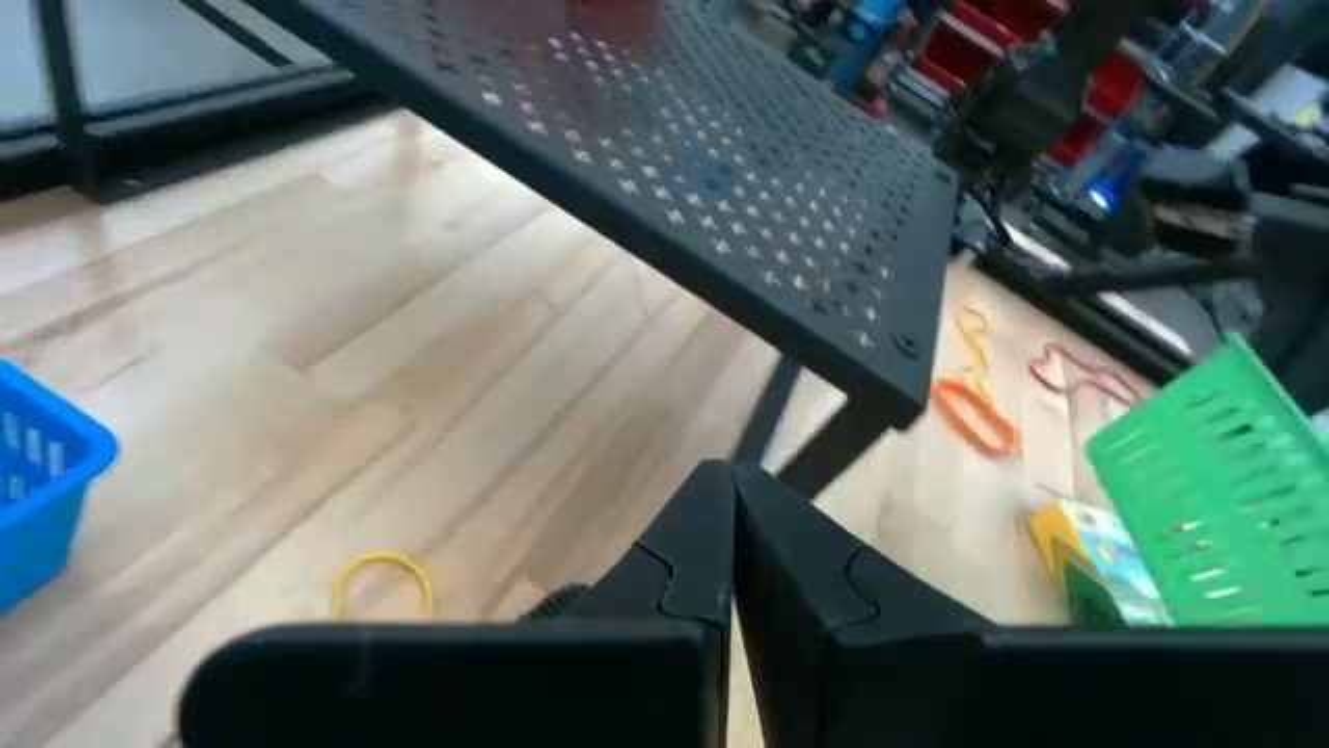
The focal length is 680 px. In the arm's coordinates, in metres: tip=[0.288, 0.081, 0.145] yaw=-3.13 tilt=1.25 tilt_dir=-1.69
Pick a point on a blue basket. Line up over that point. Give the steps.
Blue basket: pixel (57, 447)
Where the gripper would land: below the image
Offset right in the image ≈ -0.141 m
Offset up in the image ≈ 0.048 m
Image right, in the arm's axes = (cos(yaw), sin(yaw)) = (cos(-3.13), sin(-3.13)) = (-1.000, -0.012)
Image up, in the arm's axes = (-sin(yaw), cos(yaw)) = (0.012, -1.000)
Move = offset right × image right + offset up × image up = -0.141 × (-1.000, -0.012) + 0.048 × (0.012, -1.000) = (0.142, -0.046) m
New position = tip + move = (0.288, 0.081) + (0.142, -0.046) = (0.430, 0.035) m
Length of the move = √(0.142² + (-0.046)²) = 0.149 m
Lined up before moving (within 0.02 m)? 0.149 ≥ 0.02, so no
